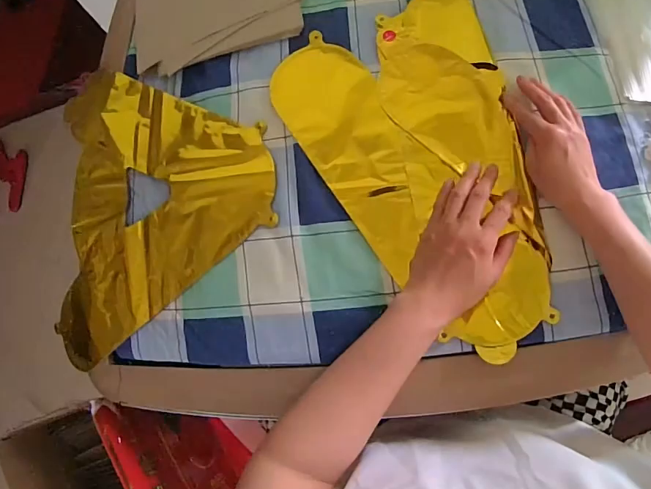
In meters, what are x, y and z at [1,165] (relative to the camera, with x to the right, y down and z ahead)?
(-1.430, -0.300, 1.560)

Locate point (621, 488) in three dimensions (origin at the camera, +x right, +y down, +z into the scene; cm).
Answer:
(19.7, 18.0, 23.2)

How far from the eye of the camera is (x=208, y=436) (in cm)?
71.2

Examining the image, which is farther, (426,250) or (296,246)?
(296,246)

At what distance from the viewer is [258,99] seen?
19.42 inches

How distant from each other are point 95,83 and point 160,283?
315 millimetres

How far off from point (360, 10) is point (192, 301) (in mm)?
386

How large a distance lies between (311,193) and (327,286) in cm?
9.6

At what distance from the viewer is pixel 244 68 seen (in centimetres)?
50.3

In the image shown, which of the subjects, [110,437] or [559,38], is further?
[110,437]

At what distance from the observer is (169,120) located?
1.680 feet

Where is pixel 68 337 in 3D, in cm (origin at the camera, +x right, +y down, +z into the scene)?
(-33.1, 12.0, 50.0)

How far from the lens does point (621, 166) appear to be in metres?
0.406

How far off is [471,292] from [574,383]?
0.160 m

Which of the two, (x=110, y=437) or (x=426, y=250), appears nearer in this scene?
(x=426, y=250)

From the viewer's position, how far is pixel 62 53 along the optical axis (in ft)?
3.261

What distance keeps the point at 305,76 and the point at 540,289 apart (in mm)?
342

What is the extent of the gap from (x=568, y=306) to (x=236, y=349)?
1.123ft

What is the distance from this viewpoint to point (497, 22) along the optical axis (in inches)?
18.18

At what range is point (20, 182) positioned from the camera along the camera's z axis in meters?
1.579

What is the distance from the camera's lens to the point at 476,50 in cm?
45.5
